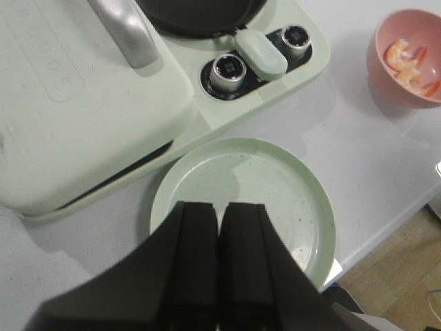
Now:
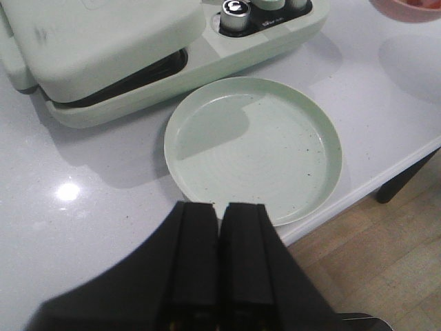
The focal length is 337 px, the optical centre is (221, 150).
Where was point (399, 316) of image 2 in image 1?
[355, 276]
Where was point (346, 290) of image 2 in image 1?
hidden
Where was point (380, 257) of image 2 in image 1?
hidden
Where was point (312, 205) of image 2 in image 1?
hidden
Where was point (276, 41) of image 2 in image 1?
[272, 101]
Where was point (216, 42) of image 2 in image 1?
[205, 107]
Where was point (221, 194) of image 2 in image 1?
hidden
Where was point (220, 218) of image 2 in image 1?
hidden
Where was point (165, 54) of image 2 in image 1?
[151, 150]
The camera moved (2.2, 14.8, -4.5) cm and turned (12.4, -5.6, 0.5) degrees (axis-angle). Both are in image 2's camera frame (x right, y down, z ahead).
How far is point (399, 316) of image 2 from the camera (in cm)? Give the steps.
Same point in image 1: (355, 276)
Lens distortion: small
With the camera's turn undone = (355, 276) rotated by (-12.4, 5.6, -0.5) degrees = (416, 376)
Parallax in y = 376 - 316 = 60 px
Pixels from centre = 376 - 150 = 226 px
Depth = (focal length * move down - pixels from centre * move ahead) / parallax = (337 * 14.8 - 226 * (-4.5)) / 60 = (4987.6 - (-1017)) / 60 = 6004.6 / 60 = 100.1 cm
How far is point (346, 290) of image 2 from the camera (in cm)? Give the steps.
Same point in image 1: hidden, so can't triangulate
Depth ≈ 103.6 cm
